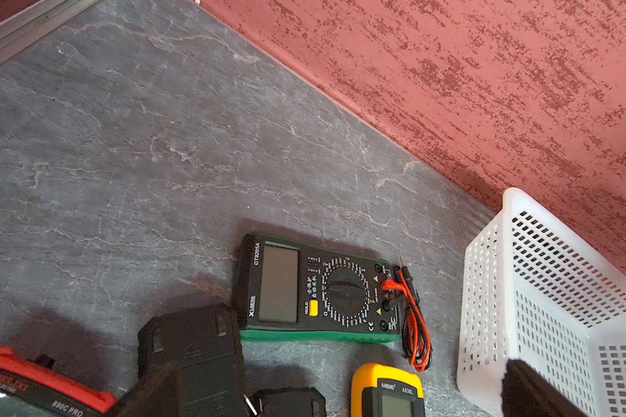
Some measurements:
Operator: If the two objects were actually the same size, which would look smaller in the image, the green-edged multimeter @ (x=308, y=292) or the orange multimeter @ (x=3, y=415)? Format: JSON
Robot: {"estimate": "the green-edged multimeter"}
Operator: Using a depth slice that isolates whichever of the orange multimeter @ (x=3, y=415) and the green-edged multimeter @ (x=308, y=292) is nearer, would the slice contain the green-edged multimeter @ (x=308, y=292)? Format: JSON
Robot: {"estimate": "no"}
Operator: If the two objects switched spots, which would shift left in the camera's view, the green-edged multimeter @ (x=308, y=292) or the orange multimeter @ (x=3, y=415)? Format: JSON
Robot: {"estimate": "the green-edged multimeter"}
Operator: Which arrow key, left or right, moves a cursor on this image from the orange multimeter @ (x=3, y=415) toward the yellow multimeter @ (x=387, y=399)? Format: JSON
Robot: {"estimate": "right"}
